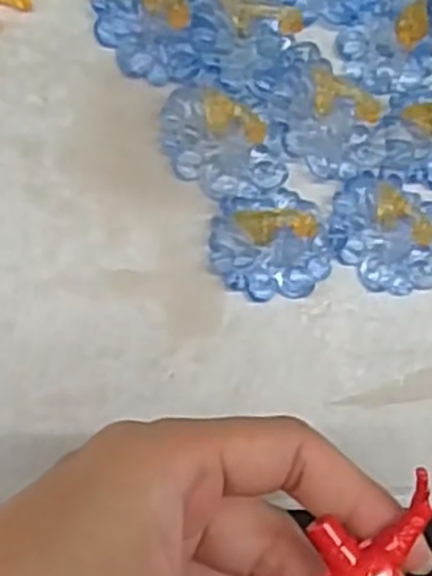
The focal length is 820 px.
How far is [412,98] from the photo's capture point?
250mm

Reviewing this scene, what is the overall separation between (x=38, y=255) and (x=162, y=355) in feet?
0.14

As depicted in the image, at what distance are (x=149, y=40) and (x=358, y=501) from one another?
141mm

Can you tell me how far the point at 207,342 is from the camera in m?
0.23

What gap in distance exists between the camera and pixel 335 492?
180 millimetres

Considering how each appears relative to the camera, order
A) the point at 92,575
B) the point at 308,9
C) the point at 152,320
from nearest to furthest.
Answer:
the point at 92,575, the point at 152,320, the point at 308,9

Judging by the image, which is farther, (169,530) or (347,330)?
(347,330)

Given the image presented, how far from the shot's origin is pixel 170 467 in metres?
0.16

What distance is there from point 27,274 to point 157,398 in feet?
0.16

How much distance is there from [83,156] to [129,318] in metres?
0.05

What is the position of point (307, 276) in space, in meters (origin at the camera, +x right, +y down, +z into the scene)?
(0.026, -0.003, 0.237)

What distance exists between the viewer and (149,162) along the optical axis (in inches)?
9.24

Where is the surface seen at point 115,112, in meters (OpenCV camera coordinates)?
(-0.029, -0.049, 0.236)

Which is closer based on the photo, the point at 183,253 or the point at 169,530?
the point at 169,530

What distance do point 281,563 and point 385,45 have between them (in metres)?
0.15

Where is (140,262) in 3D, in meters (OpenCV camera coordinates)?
(-0.021, -0.007, 0.230)

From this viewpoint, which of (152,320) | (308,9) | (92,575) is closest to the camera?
(92,575)

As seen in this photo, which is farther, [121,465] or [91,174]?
[91,174]

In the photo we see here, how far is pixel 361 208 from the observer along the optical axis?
0.24 meters

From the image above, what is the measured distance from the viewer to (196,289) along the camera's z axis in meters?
0.23

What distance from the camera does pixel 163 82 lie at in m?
0.24

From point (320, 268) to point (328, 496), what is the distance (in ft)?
0.26

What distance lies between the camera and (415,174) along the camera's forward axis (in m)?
0.25
